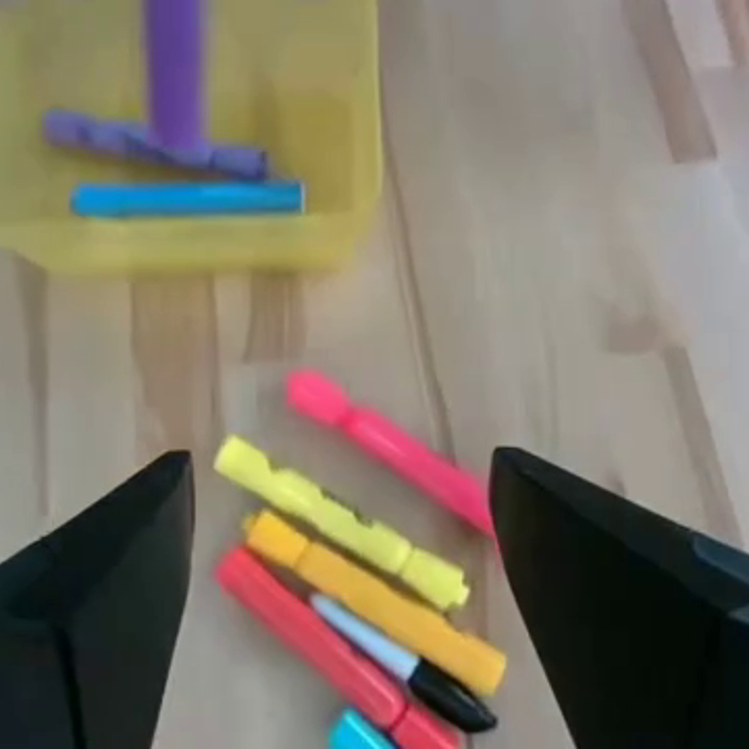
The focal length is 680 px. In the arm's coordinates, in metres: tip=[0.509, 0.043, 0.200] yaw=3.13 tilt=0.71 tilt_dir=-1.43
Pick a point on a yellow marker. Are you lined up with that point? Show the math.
Yellow marker: at (435, 579)
Going straight down, the gripper lands at: (374, 563)
Offset right in the image ≈ 0.025 m
Offset up in the image ≈ -0.007 m
Image right, in the arm's axes = (cos(yaw), sin(yaw)) = (cos(3.13), sin(3.13)) = (-1.000, 0.012)
Image up, in the arm's axes = (-sin(yaw), cos(yaw)) = (-0.012, -1.000)
Move = offset right × image right + offset up × image up = 0.025 × (-1.000, 0.012) + (-0.007) × (-0.012, -1.000) = (-0.025, 0.007) m
Goal = tip + move = (0.509, 0.043) + (-0.025, 0.007) = (0.484, 0.050) m
Distance to move = √((-0.025)² + 0.007²) = 0.026 m
Lined up (within 0.02 m)? 0.026 ≥ 0.02, so no
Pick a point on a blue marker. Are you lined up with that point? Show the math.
Blue marker: at (177, 198)
Going straight down, the gripper lands at: (374, 563)
Offset right in the image ≈ -0.089 m
Offset up in the image ≈ 0.174 m
Image right, in the arm's axes = (cos(yaw), sin(yaw)) = (cos(3.13), sin(3.13)) = (-1.000, 0.012)
Image up, in the arm's axes = (-sin(yaw), cos(yaw)) = (-0.012, -1.000)
Move = offset right × image right + offset up × image up = -0.089 × (-1.000, 0.012) + 0.174 × (-0.012, -1.000) = (0.087, -0.175) m
Goal = tip + move = (0.509, 0.043) + (0.087, -0.175) = (0.596, -0.132) m
Distance to move = √(0.087² + (-0.175)²) = 0.195 m
Lined up (within 0.02 m)? 0.195 ≥ 0.02, so no
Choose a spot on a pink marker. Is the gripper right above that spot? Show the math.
Pink marker: at (317, 396)
Going straight down, the gripper lands at: (374, 563)
Offset right in the image ≈ -0.023 m
Offset up in the image ≈ 0.073 m
Image right, in the arm's axes = (cos(yaw), sin(yaw)) = (cos(3.13), sin(3.13)) = (-1.000, 0.012)
Image up, in the arm's axes = (-sin(yaw), cos(yaw)) = (-0.012, -1.000)
Move = offset right × image right + offset up × image up = -0.023 × (-1.000, 0.012) + 0.073 × (-0.012, -1.000) = (0.022, -0.073) m
Goal = tip + move = (0.509, 0.043) + (0.022, -0.073) = (0.531, -0.030) m
Distance to move = √(0.022² + (-0.073)²) = 0.076 m
Lined up (within 0.02 m)? 0.076 ≥ 0.02, so no
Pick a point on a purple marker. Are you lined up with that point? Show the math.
Purple marker: at (75, 132)
Going straight down, the gripper lands at: (374, 563)
Offset right in the image ≈ -0.148 m
Offset up in the image ≈ 0.219 m
Image right, in the arm's axes = (cos(yaw), sin(yaw)) = (cos(3.13), sin(3.13)) = (-1.000, 0.012)
Image up, in the arm's axes = (-sin(yaw), cos(yaw)) = (-0.012, -1.000)
Move = offset right × image right + offset up × image up = -0.148 × (-1.000, 0.012) + 0.219 × (-0.012, -1.000) = (0.145, -0.221) m
Goal = tip + move = (0.509, 0.043) + (0.145, -0.221) = (0.654, -0.178) m
Distance to move = √(0.145² + (-0.221)²) = 0.264 m
Lined up (within 0.02 m)? 0.264 ≥ 0.02, so no
